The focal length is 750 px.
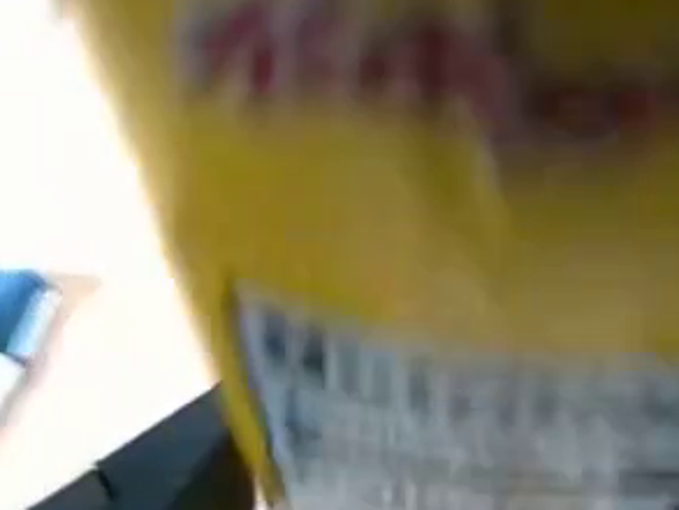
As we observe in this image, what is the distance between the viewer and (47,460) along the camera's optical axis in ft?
0.574

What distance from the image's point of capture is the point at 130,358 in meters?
0.190

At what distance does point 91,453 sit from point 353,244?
148mm

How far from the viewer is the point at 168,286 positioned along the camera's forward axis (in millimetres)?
202

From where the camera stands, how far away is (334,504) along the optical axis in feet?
0.243

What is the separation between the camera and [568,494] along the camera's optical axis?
6.4cm

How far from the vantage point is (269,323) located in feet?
0.171

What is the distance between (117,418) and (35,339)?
3.2 cm

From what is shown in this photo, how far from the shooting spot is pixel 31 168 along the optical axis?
0.237m

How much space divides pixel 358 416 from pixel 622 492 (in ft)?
0.079

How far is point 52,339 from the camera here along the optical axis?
19.6 centimetres

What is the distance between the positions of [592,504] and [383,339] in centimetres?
2.9

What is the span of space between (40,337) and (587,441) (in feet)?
0.550

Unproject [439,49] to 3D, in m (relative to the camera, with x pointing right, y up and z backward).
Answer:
(0.006, 0.011, -0.042)

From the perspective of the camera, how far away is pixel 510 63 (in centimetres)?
4.2

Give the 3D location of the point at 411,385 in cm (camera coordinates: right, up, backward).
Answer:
(0.5, -0.9, -5.4)

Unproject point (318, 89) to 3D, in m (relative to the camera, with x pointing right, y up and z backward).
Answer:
(-0.001, 0.009, -0.043)
